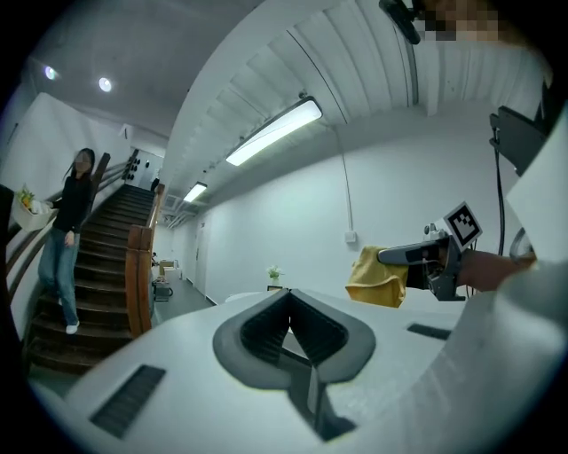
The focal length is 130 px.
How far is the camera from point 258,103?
1.064 meters

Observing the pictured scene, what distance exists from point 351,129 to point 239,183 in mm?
2037

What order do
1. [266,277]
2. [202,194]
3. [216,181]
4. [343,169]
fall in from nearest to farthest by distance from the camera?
[343,169] < [266,277] < [216,181] < [202,194]

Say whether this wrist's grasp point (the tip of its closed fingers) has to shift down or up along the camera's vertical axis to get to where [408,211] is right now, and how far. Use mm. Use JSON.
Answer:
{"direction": "up", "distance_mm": 163}

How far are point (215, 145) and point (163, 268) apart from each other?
16.026 ft

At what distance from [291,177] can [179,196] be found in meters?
3.517

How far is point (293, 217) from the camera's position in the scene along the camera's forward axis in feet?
4.828

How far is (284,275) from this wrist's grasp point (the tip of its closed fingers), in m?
1.385

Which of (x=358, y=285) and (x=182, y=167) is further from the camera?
(x=182, y=167)

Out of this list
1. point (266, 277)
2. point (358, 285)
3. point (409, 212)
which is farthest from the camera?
point (266, 277)

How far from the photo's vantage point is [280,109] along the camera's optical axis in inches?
45.14

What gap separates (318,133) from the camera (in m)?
1.441

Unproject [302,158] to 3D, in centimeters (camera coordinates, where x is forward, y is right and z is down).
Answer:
(155.6, 20.3, -84.5)

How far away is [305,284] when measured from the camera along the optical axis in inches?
48.61

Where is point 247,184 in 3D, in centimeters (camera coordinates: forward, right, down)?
(221.6, -67.2, -71.3)

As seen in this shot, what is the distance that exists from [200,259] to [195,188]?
6.303 feet

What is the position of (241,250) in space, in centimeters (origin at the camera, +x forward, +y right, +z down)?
(196.8, -67.4, 37.9)

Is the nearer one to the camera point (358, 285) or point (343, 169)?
point (358, 285)

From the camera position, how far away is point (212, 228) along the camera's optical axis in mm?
2842

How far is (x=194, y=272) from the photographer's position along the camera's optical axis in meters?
3.243

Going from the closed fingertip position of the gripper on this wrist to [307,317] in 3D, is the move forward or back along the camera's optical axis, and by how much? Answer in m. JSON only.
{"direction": "back", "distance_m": 0.030}

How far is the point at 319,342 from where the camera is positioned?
6.8 centimetres

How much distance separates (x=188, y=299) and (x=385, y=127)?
431.0 cm

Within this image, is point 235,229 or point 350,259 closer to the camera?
point 350,259

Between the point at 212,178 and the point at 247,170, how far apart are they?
84.8 cm

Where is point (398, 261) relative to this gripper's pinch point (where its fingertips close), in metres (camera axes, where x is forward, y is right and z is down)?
(0.074, 0.184, 0.007)

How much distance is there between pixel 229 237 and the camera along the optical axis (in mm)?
2279
